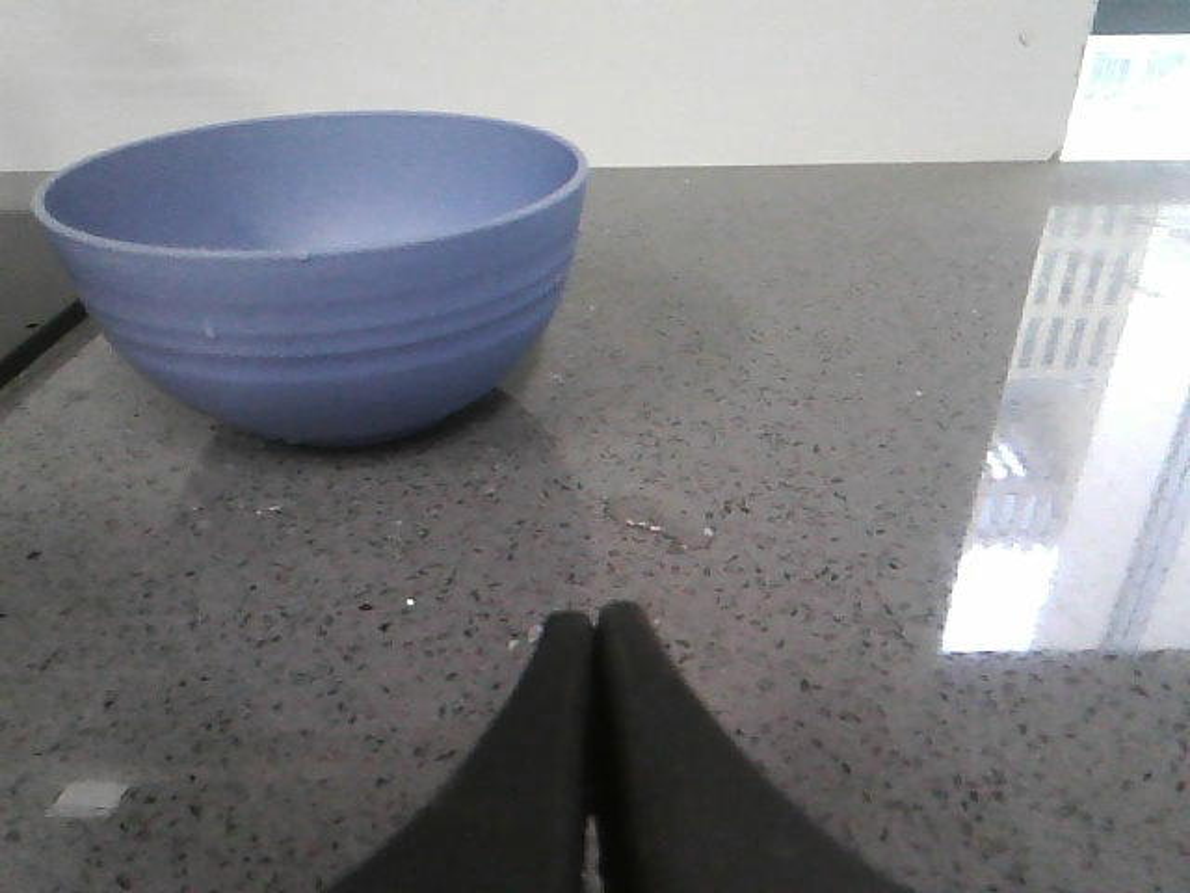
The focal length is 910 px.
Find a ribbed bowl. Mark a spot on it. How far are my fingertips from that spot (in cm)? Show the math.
Where the fingertips would meet: pixel (607, 674), depth ≈ 11.7 cm
Ribbed bowl: pixel (320, 278), depth ≈ 19.3 cm
Forward = object depth - fingertip depth = 19.3 - 11.7 = 7.6 cm
Right of the fingertips ≈ -6.0 cm
Down from the fingertips ≈ -6.3 cm
Straight-line distance = √(forward² + right² + down²) = √(7.6² + (-6.0)² + (-6.3)²) = 11.6 cm
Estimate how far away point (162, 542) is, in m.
0.23
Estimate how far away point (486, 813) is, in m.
0.07
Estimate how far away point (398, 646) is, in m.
0.20
